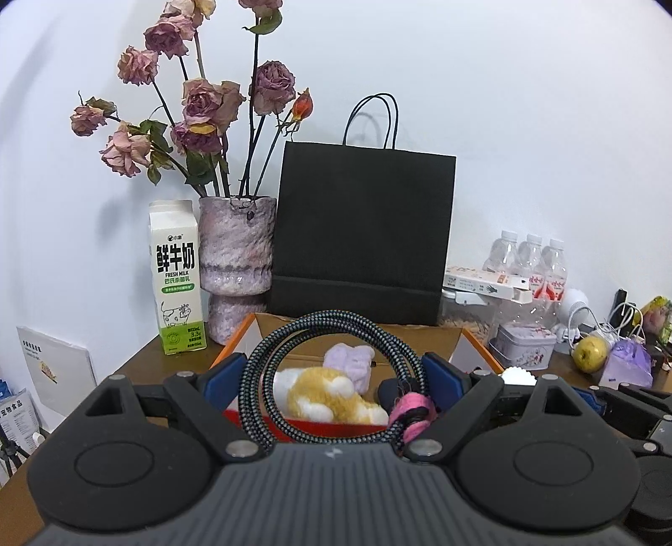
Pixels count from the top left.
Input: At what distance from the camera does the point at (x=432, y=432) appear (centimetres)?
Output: 6.6 centimetres
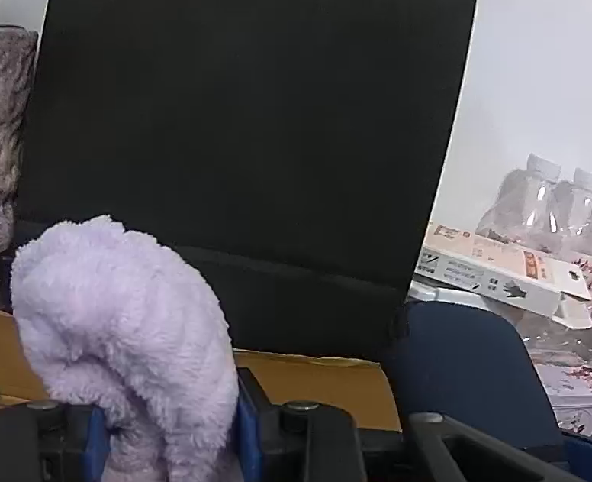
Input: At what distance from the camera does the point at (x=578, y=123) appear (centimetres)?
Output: 49.1 centimetres
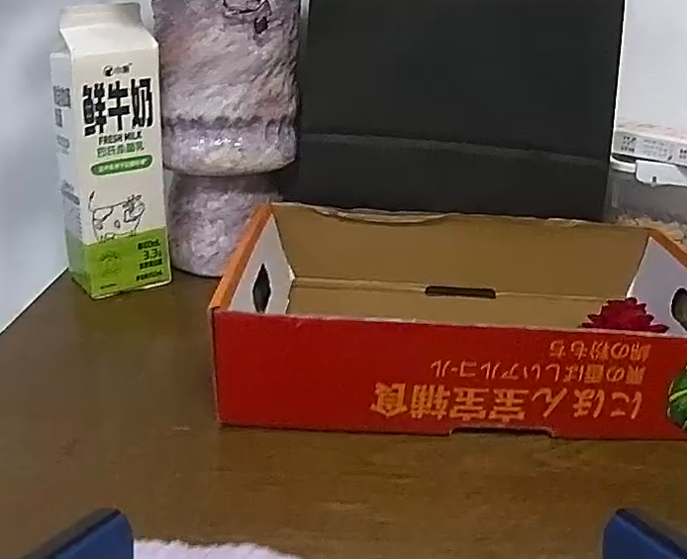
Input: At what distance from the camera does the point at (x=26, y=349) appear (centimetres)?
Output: 48.6 centimetres
